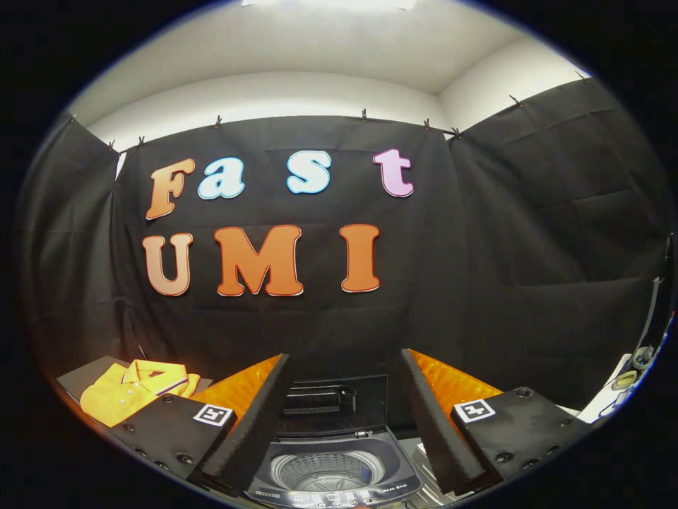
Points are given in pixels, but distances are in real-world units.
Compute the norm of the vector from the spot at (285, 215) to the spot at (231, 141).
approx 58.9 cm
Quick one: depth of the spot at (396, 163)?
The depth is 103.3 cm.
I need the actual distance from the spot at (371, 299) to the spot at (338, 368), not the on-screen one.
38.8 cm
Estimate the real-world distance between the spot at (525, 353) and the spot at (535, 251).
About 49.4 cm apart.
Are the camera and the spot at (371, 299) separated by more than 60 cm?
Yep.
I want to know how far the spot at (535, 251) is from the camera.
Roughly 69.7 cm.
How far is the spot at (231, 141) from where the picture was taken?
96.5 cm.
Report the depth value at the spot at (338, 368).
Looks like 90.3 cm.
